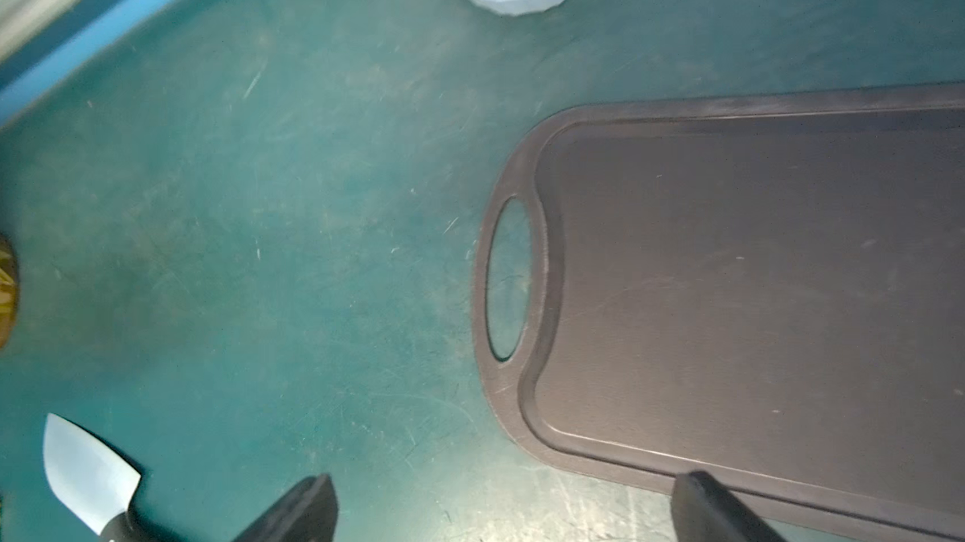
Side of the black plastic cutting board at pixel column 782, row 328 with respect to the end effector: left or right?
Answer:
Right
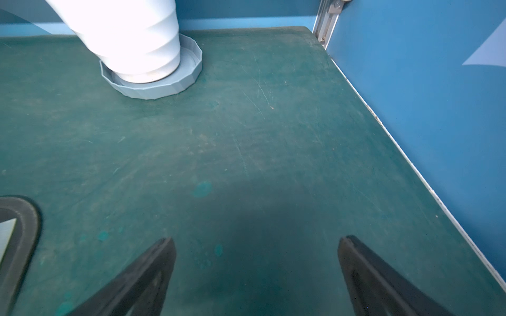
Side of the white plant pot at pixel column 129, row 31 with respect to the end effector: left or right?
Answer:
Left
